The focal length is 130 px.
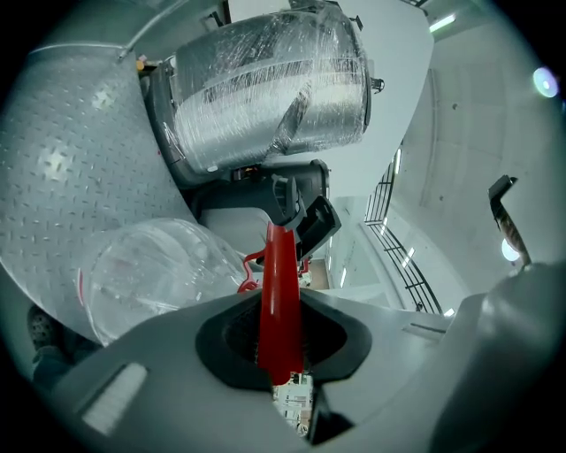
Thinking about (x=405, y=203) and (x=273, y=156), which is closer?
(x=273, y=156)

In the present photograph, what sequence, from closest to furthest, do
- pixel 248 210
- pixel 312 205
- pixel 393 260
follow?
pixel 248 210 < pixel 312 205 < pixel 393 260

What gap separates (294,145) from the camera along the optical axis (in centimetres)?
52.0

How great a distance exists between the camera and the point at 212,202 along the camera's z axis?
66.9 centimetres

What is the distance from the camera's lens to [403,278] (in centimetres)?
257.6

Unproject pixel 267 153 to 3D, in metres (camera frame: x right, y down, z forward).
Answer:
(-0.067, -0.302, 0.533)

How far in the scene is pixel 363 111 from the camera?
1.275 ft

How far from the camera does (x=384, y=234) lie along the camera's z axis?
158.27 inches

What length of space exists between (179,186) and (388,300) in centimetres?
351.4

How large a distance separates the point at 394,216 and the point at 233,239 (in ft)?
27.069

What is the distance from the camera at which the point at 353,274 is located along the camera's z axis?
14.984ft

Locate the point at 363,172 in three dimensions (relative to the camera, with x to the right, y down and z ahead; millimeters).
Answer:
(1284, -819, 1894)

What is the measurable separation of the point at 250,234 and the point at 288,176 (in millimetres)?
853

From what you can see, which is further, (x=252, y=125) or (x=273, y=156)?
(x=273, y=156)

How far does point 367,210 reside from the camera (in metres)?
4.120

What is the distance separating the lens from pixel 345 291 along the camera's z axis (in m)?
2.481

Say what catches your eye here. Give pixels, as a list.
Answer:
- small printed label (295, 403)
- film-wrapped load (273, 85)

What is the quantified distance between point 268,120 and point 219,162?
27.6 cm
